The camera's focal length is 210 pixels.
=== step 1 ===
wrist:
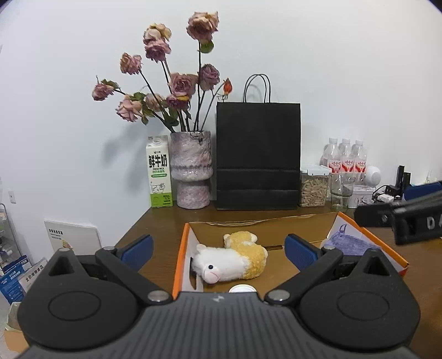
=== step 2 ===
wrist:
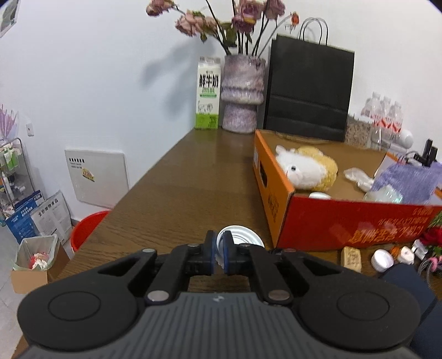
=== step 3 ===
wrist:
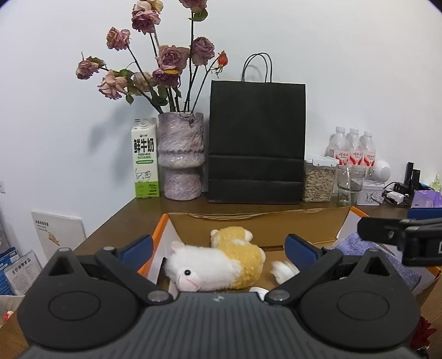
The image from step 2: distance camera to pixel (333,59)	46.0cm
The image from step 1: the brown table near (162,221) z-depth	56.6cm
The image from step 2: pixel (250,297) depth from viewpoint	5.9cm
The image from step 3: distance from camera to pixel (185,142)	51.7cm
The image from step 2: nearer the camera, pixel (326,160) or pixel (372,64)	Pixel (326,160)
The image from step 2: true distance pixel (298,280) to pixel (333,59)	64.4cm
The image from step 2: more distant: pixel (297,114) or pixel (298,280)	Pixel (297,114)
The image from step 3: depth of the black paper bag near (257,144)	51.7cm
